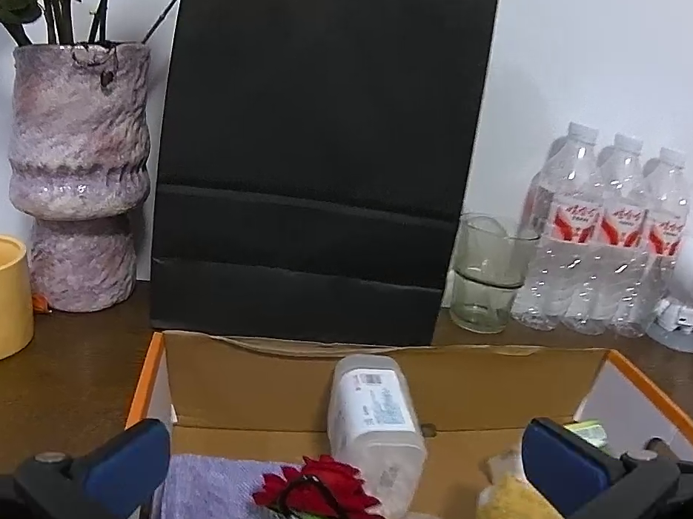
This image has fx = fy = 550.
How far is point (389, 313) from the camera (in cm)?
48.0
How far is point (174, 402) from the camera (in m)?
0.34
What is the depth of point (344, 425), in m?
0.29
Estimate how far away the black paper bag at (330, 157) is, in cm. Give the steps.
Actual size: about 24.9 cm
Opposite edges: (160, 132), (468, 178)
Size in the image = sqrt((468 - 160)^2 + (178 - 132)^2) = 311 px
Distance from the camera = focal length * actual size / size in the image = 550 * 24.9 / 311 = 44.0 cm
